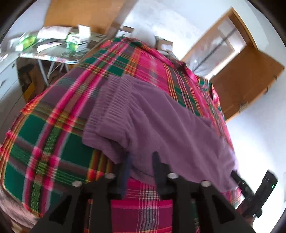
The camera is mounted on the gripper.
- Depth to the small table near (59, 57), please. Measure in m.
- It's 0.308m away.
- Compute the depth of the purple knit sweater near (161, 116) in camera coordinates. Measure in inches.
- The camera is 7.2in from the purple knit sweater near (161, 116).
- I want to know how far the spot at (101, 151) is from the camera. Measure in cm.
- Estimated at 12.9cm.
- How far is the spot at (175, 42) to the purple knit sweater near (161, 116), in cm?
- They're about 149.0cm apart.
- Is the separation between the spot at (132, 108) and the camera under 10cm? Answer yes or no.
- No.
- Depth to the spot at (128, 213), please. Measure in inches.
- Estimated at 4.0in.
